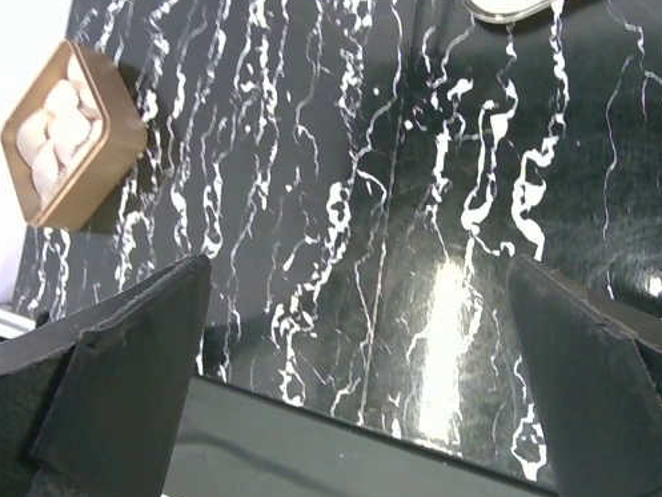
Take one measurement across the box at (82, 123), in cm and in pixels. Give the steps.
True size ≈ 21.7 cm
Endpoints: (22, 210), (119, 72)
Size in the image = √((119 - 22)² + (210 - 72)²) = 169 px
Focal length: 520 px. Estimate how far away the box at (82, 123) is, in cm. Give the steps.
Distance = focal length × true size / size in the image = 520 × 21.7 / 169 = 66.8 cm
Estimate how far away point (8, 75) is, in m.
0.774
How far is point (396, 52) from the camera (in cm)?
47.3
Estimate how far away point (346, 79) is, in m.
0.496
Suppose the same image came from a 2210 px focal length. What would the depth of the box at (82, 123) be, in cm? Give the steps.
Distance = focal length × true size / size in the image = 2210 × 21.7 / 169 = 283.8 cm
